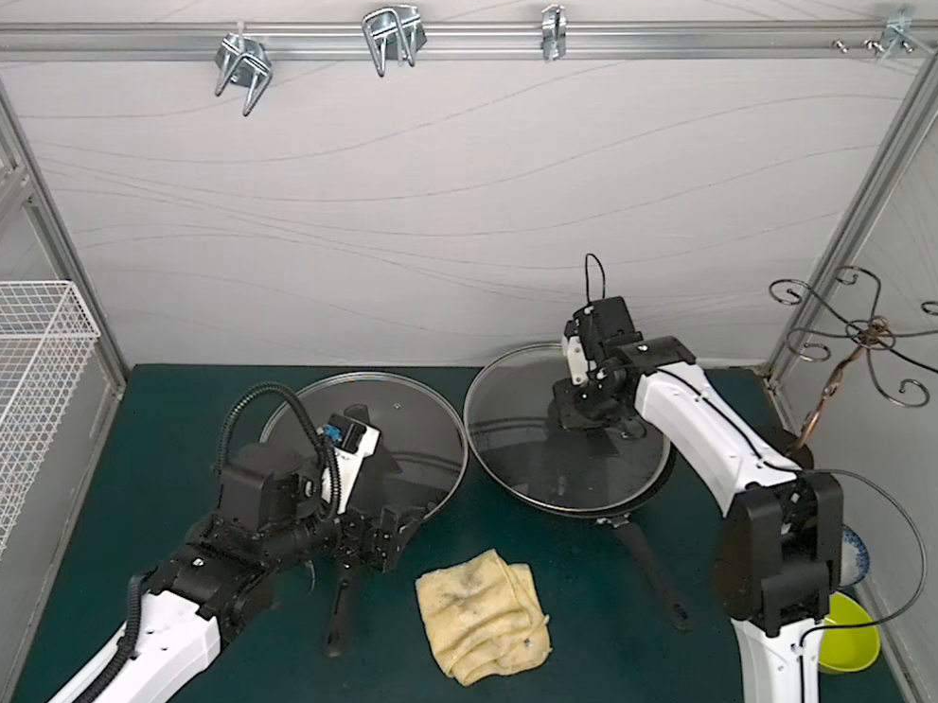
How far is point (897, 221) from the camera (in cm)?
96.9
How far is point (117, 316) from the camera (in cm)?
117.4
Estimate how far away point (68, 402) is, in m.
0.756
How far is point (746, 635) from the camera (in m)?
0.624
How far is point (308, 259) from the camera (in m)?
1.088
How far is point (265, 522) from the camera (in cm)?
59.8
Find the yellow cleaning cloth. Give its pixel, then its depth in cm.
(484, 617), 92.2 cm
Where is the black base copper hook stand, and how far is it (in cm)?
(860, 329), 84.5 cm
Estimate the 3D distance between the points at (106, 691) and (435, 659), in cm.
49.3
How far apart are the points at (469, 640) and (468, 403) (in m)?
0.351
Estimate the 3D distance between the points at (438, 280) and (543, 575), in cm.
50.2
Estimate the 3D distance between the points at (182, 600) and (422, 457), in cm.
64.0
